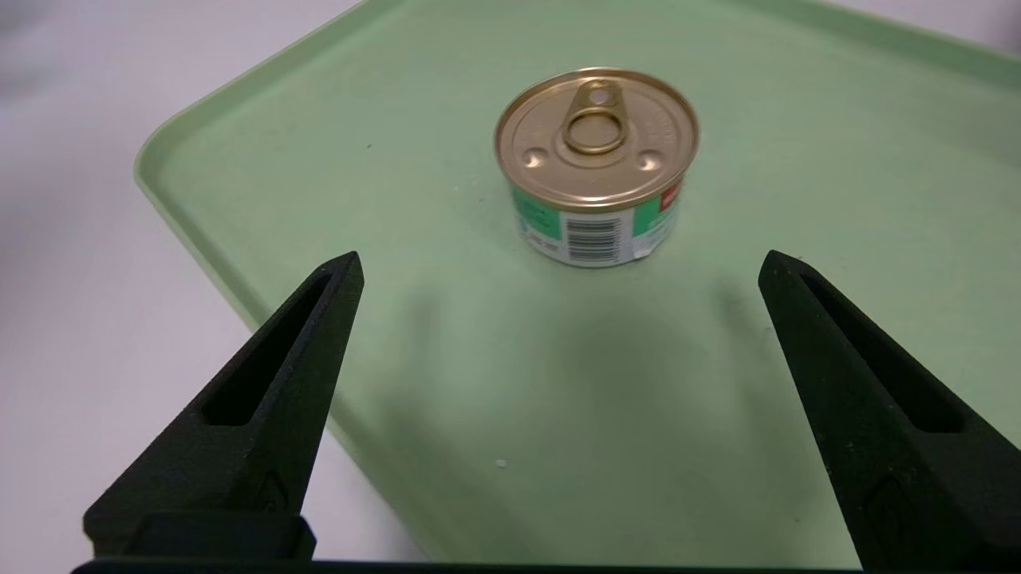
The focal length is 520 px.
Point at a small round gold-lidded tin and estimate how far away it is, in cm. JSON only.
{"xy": [597, 130], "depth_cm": 17.2}
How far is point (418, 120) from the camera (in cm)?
24.2
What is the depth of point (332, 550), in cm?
14.6
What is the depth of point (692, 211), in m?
0.190
